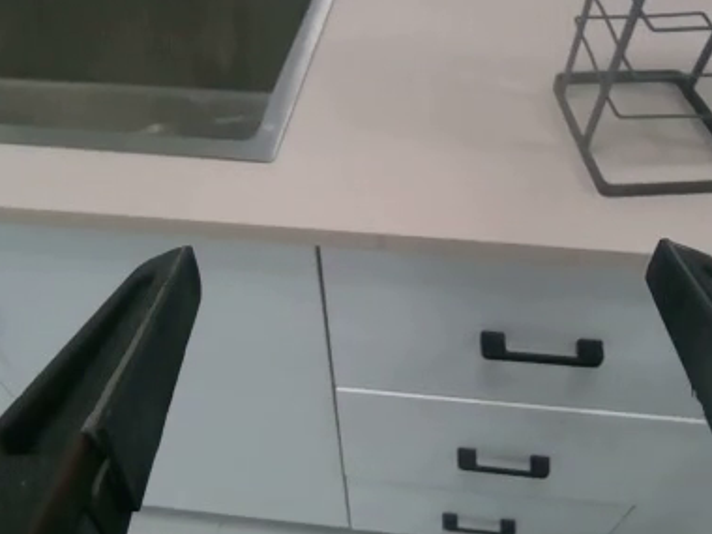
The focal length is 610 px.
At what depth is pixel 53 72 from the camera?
0.797 metres

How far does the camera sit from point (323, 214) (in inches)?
15.69

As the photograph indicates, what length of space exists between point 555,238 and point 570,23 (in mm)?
287

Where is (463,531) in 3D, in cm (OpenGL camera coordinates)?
(14.7, -36.0, -80.5)

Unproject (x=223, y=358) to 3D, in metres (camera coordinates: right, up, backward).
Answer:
(-0.115, -0.082, -0.537)

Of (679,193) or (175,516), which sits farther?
(175,516)

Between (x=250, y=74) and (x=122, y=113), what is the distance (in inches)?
6.42

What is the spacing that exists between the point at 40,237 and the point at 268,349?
0.192 meters

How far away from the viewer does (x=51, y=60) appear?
789mm

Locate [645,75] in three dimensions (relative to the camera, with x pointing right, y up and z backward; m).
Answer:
(0.235, 0.155, -0.489)

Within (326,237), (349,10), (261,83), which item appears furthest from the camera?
(261,83)

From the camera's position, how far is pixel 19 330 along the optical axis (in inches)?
20.65

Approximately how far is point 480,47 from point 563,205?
197mm

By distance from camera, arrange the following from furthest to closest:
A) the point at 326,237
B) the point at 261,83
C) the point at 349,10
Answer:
the point at 261,83, the point at 349,10, the point at 326,237

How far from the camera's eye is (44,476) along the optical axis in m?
0.076

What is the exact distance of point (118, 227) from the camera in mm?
396

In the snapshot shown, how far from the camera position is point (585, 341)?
473 mm

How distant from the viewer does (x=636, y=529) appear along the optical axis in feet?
2.536

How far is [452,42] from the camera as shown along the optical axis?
1.772ft

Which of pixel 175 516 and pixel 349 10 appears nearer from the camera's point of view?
pixel 349 10

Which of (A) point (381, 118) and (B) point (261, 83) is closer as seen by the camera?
(A) point (381, 118)

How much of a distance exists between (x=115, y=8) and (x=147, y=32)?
4.2 centimetres

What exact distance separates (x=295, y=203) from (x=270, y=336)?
14.4 centimetres
